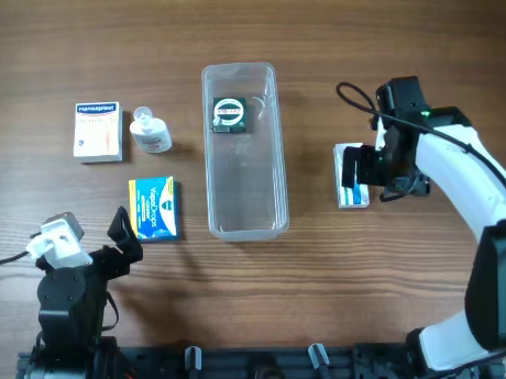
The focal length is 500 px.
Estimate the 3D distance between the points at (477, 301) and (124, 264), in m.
0.47
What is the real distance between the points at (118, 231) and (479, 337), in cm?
46.7
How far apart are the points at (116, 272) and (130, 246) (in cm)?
4.7
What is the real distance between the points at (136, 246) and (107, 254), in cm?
5.2
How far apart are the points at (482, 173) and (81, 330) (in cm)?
50.3
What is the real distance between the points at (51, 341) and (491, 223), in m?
0.51
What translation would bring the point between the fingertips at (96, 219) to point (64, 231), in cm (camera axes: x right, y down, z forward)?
-4.7, 1.8, -1.0
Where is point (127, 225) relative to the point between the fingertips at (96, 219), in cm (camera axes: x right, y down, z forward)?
5.4, 0.8, -2.4
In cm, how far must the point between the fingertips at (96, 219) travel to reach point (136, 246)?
10.0
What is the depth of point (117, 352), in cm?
70.2
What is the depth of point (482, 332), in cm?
47.8
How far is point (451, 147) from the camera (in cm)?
56.7
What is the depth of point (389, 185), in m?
0.79
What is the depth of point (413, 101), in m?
0.69
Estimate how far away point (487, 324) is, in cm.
46.6
